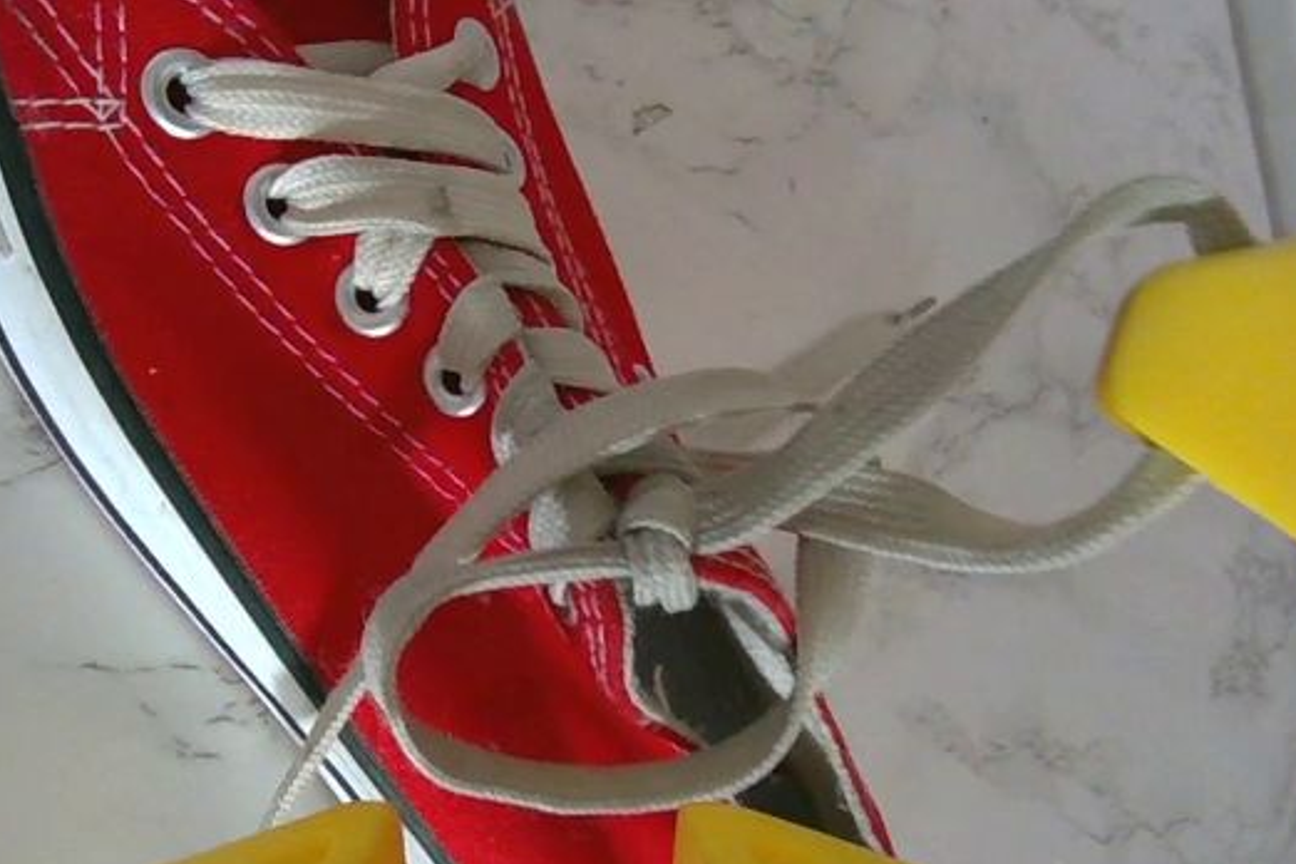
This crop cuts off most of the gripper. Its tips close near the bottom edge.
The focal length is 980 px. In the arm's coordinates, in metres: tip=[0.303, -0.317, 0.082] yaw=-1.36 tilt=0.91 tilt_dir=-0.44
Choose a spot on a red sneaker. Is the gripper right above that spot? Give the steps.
Red sneaker: at (266, 224)
Going straight down, the gripper lands at: (268, 795)
Error right in the picture: about -0.019 m
Error up in the picture: about 0.074 m
Picture right, in the arm's axes = (cos(yaw), sin(yaw)) = (cos(-1.36), sin(-1.36)) = (0.209, -0.978)
Picture up, in the arm's axes = (-sin(yaw), cos(yaw)) = (0.978, 0.209)
Move = error right * picture right + error up * picture up = -0.019 * (0.209, -0.978) + 0.074 * (0.978, 0.209) = (0.068, 0.034) m
Target = tip + move = (0.303, -0.317) + (0.068, 0.034) = (0.371, -0.283) m
Length of the move = sqrt(0.068^2 + 0.034^2) = 0.076 m
Lined up (within 0.02 m)? 0.076 >= 0.02, so no
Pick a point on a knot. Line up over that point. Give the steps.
Knot: at (659, 527)
Going straight down, the gripper lands at: (268, 795)
Error right in the picture: about 0.010 m
Error up in the picture: about 0.033 m
Picture right, in the arm's axes = (cos(yaw), sin(yaw)) = (cos(-1.36), sin(-1.36)) = (0.209, -0.978)
Picture up, in the arm's axes = (-sin(yaw), cos(yaw)) = (0.978, 0.209)
Move = error right * picture right + error up * picture up = 0.010 * (0.209, -0.978) + 0.033 * (0.978, 0.209) = (0.034, -0.003) m
Target = tip + move = (0.303, -0.317) + (0.034, -0.003) = (0.337, -0.320) m
Length of the move = sqrt(0.034^2 + (-0.003)^2) = 0.034 m
Lined up to begin with (within 0.02 m)? 0.034 >= 0.02, so no
